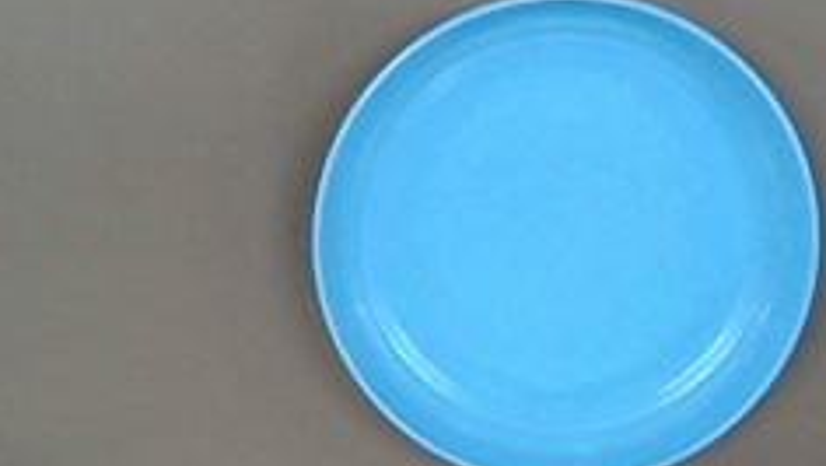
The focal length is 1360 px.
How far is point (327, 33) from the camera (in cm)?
53.8
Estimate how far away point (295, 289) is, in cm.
56.0
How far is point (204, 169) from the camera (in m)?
0.550
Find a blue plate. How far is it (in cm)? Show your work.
Position in the image: (565, 233)
Opposite edges: (316, 238), (817, 238)
Size in pixels = 817 - 316 = 501 px
Real size ≈ 19.8 cm
Distance from the camera = focal length · real size / size in pixels = 1360 · 19.8 / 501 = 53.7 cm
